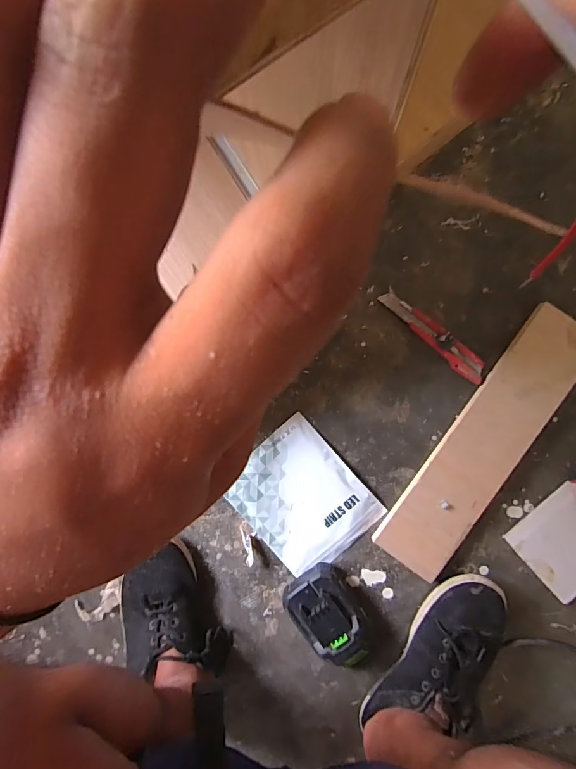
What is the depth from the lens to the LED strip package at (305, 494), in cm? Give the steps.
Opposite edges: (254, 449), (345, 551)
Physical size parallel to the image plane ≈ 19.0 cm
Size in the image = √((345 - 254)² + (551 - 449)²) = 137 px
Focal length ≈ 390 px
Distance from the camera = focal length × physical size / size in the image = 390 × 19.0 / 137 = 54.1 cm
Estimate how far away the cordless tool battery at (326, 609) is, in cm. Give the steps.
Opposite edges: (303, 574), (360, 662)
Physical size parallel to the image plane ≈ 14.0 cm
Size in the image = √((360 - 303)² + (662 - 574)²) = 105 px
Distance from the camera = focal length × physical size / size in the image = 390 × 14.0 / 105 = 52.0 cm
